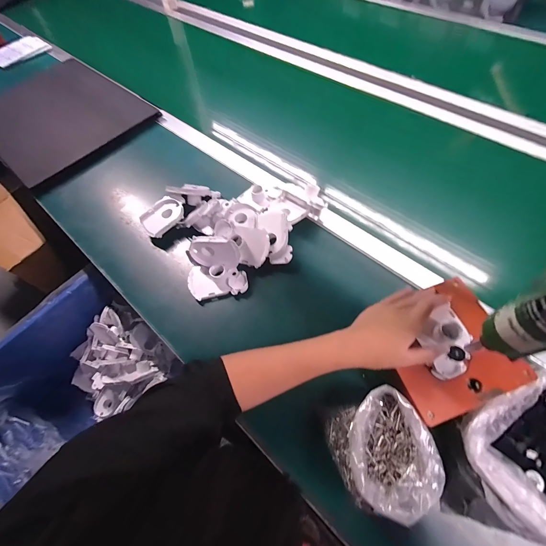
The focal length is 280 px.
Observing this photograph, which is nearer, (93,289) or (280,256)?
(280,256)

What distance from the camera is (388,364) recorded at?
33.0 centimetres

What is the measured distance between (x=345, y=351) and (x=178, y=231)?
0.387 meters

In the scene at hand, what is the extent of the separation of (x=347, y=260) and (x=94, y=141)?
933 mm

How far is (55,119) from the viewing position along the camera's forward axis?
0.832 meters

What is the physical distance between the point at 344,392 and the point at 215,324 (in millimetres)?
231

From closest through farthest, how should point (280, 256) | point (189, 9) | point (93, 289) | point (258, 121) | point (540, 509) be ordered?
point (540, 509), point (280, 256), point (93, 289), point (189, 9), point (258, 121)

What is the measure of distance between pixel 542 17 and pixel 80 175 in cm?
188.0

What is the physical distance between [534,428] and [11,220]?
155.8 centimetres

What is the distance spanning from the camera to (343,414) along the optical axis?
13.73 inches

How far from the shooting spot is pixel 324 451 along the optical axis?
355 millimetres

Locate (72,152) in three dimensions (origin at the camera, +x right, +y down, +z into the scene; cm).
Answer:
(-62.6, -37.7, 85.9)

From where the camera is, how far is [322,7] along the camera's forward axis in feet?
3.689

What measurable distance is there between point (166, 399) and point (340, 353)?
0.691ft

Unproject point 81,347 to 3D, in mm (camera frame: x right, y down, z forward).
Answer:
(-533, 207, 766)

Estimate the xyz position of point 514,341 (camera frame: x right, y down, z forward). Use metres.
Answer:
(0.205, 0.058, 0.234)

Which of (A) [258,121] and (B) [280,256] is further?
(A) [258,121]

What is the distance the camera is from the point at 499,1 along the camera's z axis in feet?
2.649

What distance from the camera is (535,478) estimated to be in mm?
319

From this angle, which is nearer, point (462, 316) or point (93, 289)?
point (462, 316)

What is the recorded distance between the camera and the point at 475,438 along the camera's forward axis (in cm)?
31.6

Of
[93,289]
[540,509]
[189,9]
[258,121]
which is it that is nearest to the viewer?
[540,509]

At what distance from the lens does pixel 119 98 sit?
3.100 ft
